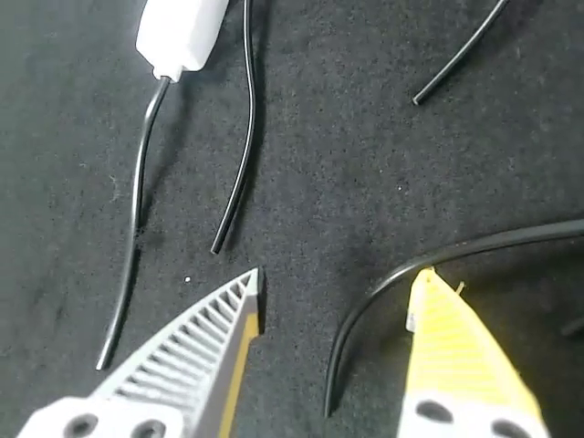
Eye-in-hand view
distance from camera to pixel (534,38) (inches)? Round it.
6

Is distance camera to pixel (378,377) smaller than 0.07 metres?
no

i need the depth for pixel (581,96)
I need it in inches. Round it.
5

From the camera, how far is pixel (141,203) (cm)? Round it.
19

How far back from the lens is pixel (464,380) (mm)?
84

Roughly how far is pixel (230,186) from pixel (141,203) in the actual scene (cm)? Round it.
4

